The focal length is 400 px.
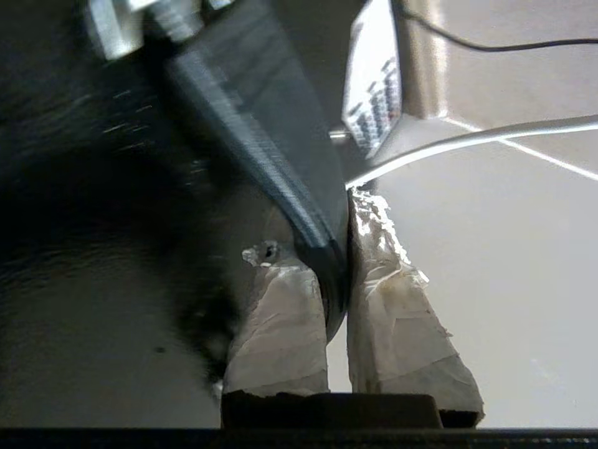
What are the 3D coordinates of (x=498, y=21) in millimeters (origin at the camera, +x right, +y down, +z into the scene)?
(138, -141, 280)

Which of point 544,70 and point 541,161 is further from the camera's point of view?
point 541,161

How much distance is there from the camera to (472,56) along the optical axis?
0.327m

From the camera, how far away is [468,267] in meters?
0.408

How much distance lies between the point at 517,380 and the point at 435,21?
12.51 inches

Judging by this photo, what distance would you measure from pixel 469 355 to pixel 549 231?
14.3cm

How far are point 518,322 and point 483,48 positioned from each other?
0.246 meters

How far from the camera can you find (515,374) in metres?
0.368

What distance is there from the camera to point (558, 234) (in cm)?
38.8

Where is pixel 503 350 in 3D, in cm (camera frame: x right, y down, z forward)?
(19.1, 11.8, 37.6)

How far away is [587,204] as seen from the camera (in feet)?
1.267

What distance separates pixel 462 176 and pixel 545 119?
105 millimetres

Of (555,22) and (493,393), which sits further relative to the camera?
(493,393)

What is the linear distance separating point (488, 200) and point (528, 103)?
0.111 metres

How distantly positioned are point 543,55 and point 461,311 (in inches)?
9.26

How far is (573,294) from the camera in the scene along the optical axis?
37.0cm

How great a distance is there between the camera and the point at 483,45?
1.012 ft

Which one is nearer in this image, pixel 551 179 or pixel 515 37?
pixel 515 37

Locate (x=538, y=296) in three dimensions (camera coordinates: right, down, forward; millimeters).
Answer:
(225, 68, 379)

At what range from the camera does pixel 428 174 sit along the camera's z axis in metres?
0.455

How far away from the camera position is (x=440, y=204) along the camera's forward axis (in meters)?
0.437
